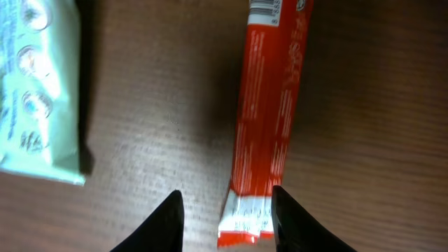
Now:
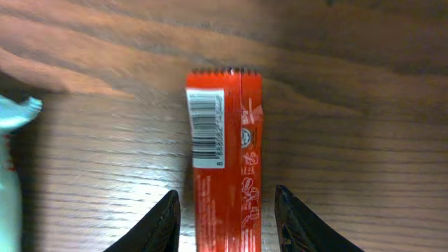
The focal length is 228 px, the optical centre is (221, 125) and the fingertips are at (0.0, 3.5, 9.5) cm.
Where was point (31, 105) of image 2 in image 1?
out of view
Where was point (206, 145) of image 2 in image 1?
[265, 1]
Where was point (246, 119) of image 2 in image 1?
out of view
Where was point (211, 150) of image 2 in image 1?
[269, 6]
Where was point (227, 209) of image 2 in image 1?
[274, 67]
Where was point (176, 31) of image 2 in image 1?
out of view
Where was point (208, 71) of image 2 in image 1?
out of view
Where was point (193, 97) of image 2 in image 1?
out of view
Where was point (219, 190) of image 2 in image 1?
[269, 48]
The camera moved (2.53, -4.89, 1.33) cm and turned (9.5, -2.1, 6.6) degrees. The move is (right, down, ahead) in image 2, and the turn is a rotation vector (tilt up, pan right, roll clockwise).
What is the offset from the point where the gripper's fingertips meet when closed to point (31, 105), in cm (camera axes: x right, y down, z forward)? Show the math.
Same point in image 1: out of view, so can't triangulate
Depth: about 9.5 cm
Right of the camera: about -8.1 cm
Down from the camera: about -0.8 cm
From the fingertips = (right, down, depth) - fingertips = (-8.1, -0.8, 9.5) - (0.0, 3.5, 9.5) = (-8.1, -4.3, 0.0) cm
If I closed now, would that point be between the fingertips? no
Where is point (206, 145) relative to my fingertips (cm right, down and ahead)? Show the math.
Same point in image 1: (265, 1)
Lens distortion: small
With the camera's turn undone = (265, 1) rotated by (-9.5, 2.1, -6.6) degrees = (259, 41)
Disparity in y = 41 - 145 = -104 px
Pixels from centre = 41 - 125 = -84 px
Depth = (focal length * move down - pixels from centre * move ahead) / disparity = (228 * (-4.89) - (-84) * 1.33) / (-104) = (-1114.92 - (-111.72)) / (-104) = -1003.2 / (-104) = 9.6 cm
Right of the camera = (x - centre x) * depth / focal length = (206 - 221) * 9.6 / 228 = -0.6 cm
Down from the camera = (y - centre y) * depth / focal length = (145 - 125) * 9.6 / 228 = 0.8 cm
From the fingertips = (right, down, depth) - fingertips = (-0.6, 0.8, 9.6) - (0.0, 3.5, 9.5) = (-0.6, -2.7, 0.1) cm
If I closed now, would that point be between the fingertips? no
